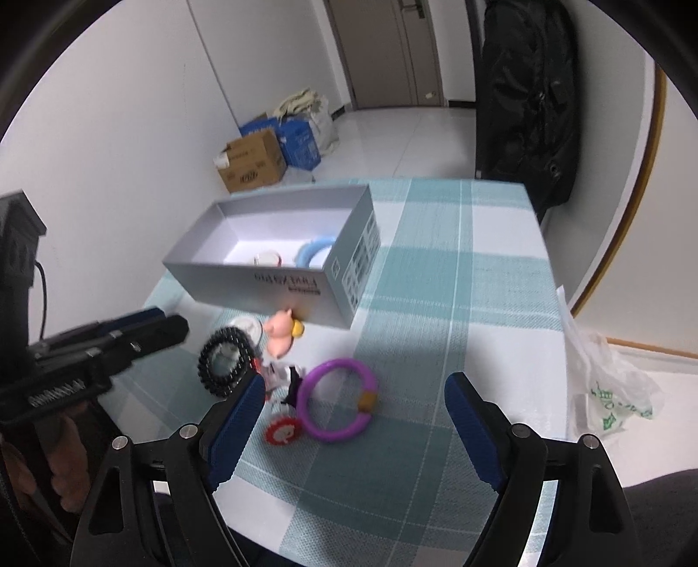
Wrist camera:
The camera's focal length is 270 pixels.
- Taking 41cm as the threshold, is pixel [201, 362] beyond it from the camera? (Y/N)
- N
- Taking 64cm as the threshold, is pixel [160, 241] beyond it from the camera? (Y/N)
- Y
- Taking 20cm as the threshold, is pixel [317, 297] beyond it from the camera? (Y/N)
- N
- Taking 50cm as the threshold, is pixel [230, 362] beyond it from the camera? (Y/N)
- N
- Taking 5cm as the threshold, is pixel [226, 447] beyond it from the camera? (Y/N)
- Y
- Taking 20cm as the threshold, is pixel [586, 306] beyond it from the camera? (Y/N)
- Y
